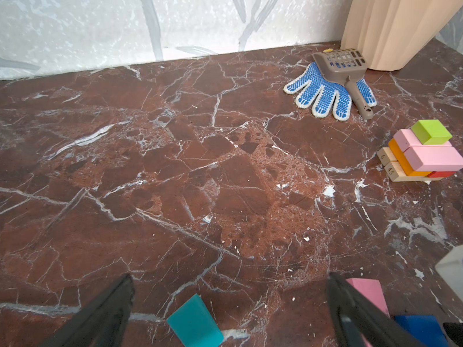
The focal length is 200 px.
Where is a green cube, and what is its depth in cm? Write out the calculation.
Pixel: (431, 132)
Edge pixels: (420, 141), (441, 123)
Span in pixels = sqrt((441 - 420)^2 + (141 - 123)^2) = 28 px
Actual span: about 3.9 cm
Distance = focal length * actual span / span in pixels = 200 * 3.9 / 28 = 27.9 cm
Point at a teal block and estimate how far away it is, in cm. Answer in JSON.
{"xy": [194, 322], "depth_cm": 16.7}
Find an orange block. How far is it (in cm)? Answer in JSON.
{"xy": [402, 160], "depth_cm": 28.0}
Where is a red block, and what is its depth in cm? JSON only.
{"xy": [439, 174], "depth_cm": 26.9}
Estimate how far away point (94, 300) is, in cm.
7.4
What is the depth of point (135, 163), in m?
0.286
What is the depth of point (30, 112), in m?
0.331
